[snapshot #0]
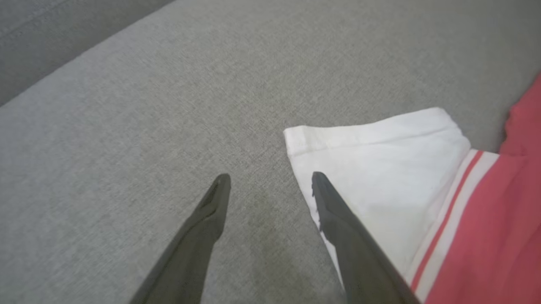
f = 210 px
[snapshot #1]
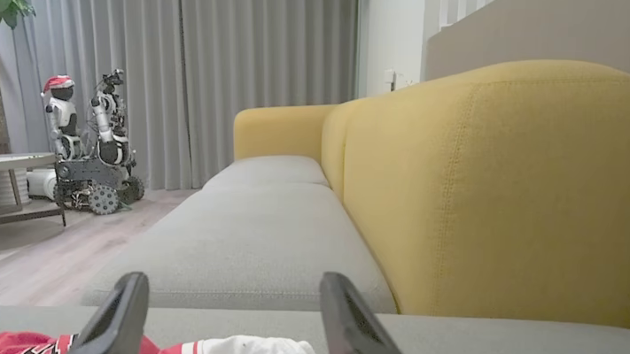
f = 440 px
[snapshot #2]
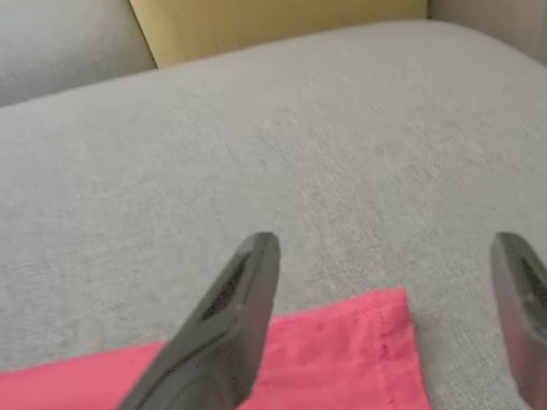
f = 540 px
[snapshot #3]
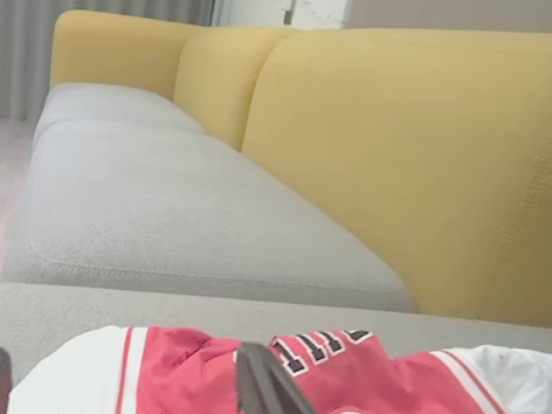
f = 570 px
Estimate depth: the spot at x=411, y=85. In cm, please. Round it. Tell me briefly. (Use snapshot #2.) Depth: 37 centimetres.
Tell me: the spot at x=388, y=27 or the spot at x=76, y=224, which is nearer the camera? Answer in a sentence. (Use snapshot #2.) The spot at x=76, y=224 is closer to the camera.
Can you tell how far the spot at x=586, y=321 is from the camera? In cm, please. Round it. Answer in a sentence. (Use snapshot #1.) The spot at x=586, y=321 sits about 68 centimetres away.
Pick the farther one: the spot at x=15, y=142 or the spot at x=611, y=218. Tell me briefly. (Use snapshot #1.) The spot at x=15, y=142.
